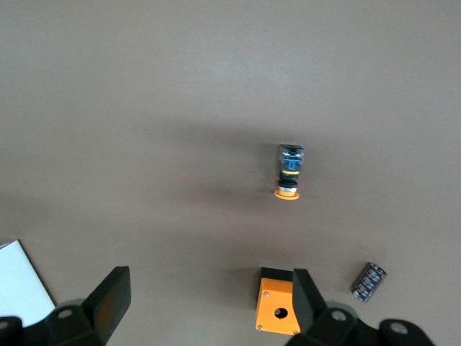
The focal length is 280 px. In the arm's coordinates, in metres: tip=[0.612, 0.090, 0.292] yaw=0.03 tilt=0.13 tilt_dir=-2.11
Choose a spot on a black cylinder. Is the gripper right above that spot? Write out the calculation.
Black cylinder: pixel (368, 281)
Going straight down, the gripper lands at: (236, 169)
Gap right in the image ≈ 0.219 m
Gap up in the image ≈ -0.189 m
Image right, in the arm's axes = (cos(yaw), sin(yaw)) = (cos(0.03), sin(0.03)) = (1.000, 0.030)
Image up, in the arm's axes = (-sin(yaw), cos(yaw)) = (-0.030, 1.000)
Move = gap right * image right + gap up * image up = 0.219 * (1.000, 0.030) + (-0.189) * (-0.030, 1.000) = (0.225, -0.182) m
Goal = tip + move = (0.612, 0.090) + (0.225, -0.182) = (0.837, -0.092) m
Length of the move = sqrt(0.225^2 + (-0.182)^2) = 0.289 m
Lined up (within 0.02 m)? 0.289 >= 0.02, so no
